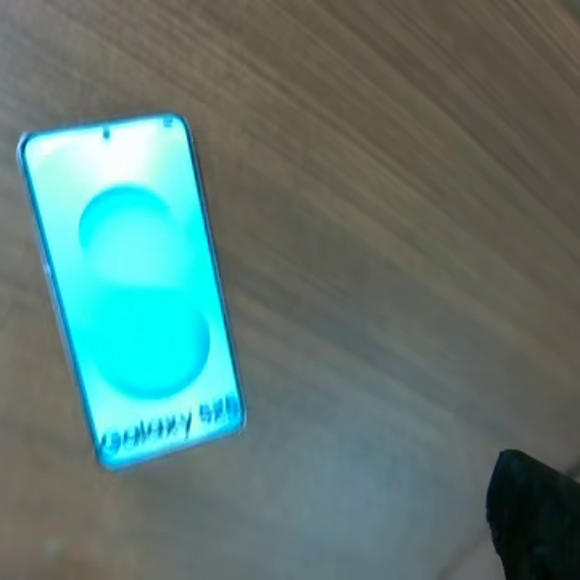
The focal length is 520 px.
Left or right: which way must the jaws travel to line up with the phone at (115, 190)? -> Left
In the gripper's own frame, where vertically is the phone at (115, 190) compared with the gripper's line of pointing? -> 1.4 cm up
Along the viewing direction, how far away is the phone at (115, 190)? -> 21.7 cm
